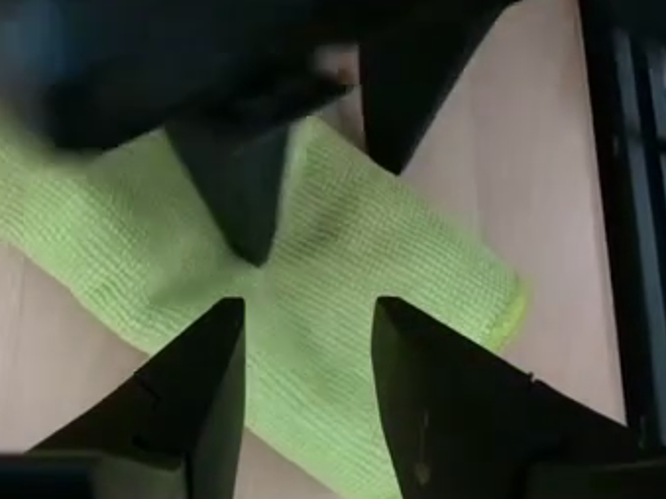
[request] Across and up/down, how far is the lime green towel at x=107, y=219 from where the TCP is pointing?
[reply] Left by 4 cm, then up by 1 cm.
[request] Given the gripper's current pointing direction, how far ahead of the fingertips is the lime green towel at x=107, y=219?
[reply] 4 cm.
